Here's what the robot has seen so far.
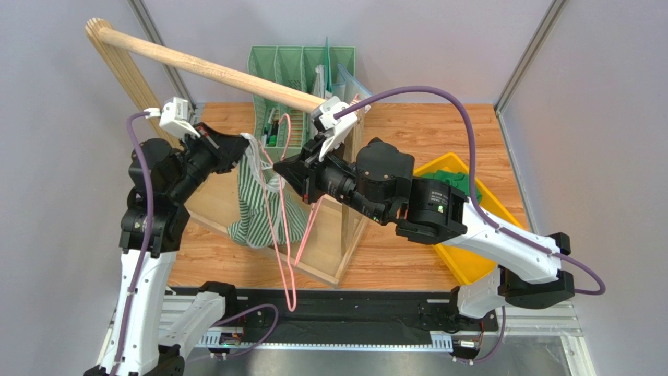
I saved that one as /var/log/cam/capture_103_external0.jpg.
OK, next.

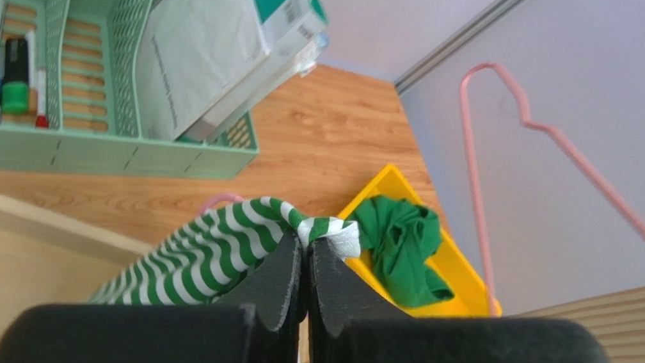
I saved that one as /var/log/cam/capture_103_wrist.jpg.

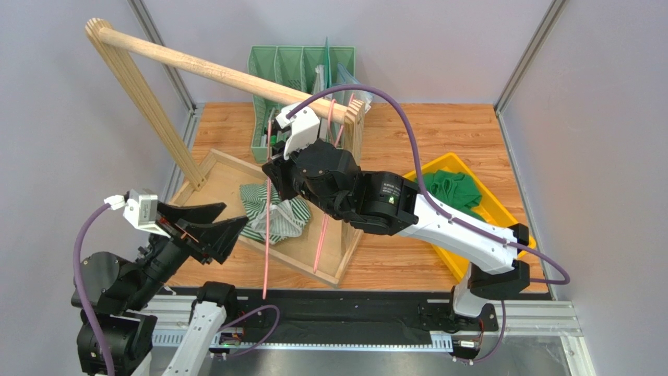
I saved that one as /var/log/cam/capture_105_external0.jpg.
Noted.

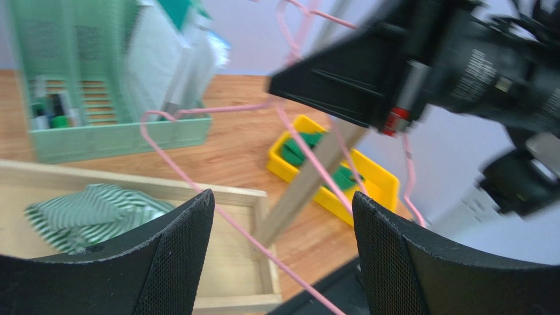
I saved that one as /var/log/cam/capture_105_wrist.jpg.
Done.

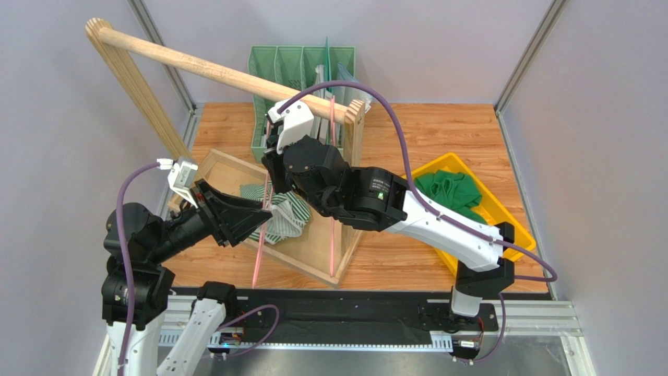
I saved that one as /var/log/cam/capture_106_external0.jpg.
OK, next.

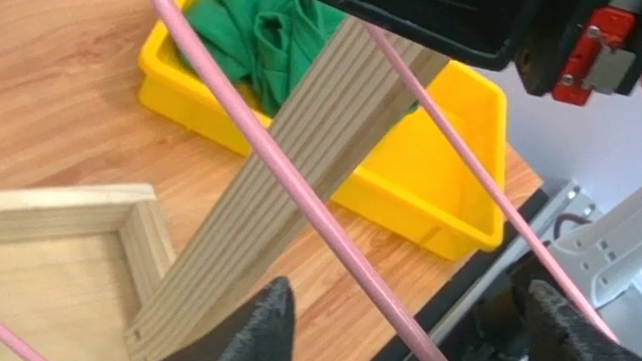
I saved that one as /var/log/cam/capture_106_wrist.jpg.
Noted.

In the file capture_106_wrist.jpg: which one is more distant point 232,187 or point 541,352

I think point 232,187.

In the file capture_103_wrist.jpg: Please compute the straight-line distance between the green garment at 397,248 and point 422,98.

516 mm or so.

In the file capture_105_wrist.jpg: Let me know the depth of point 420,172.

It's 893 mm away.

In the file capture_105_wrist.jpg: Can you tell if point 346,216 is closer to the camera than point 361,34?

no

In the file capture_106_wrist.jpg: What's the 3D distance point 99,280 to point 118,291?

About 16 mm, straight-line.

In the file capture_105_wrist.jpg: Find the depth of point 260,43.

Around 965 mm.

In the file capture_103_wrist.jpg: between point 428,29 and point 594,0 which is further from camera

Point 428,29 is deeper.

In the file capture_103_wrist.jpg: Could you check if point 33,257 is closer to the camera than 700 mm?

yes

